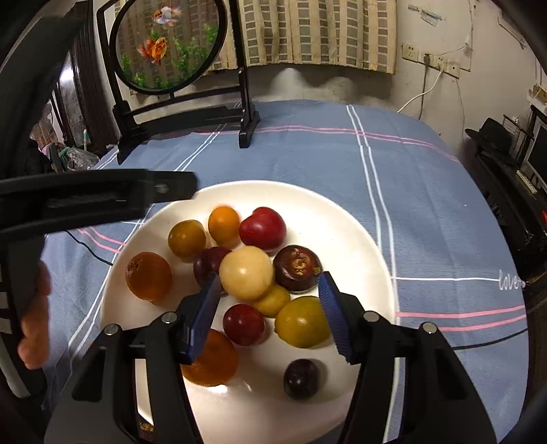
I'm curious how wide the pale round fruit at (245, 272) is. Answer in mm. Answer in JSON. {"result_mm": 40}
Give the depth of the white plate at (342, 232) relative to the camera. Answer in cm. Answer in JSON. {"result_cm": 18.6}
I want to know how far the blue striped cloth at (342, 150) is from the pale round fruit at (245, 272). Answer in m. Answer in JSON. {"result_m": 0.261}
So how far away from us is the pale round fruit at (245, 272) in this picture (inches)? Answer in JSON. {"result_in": 5.6}
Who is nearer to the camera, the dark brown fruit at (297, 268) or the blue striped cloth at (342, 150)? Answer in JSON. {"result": "dark brown fruit"}
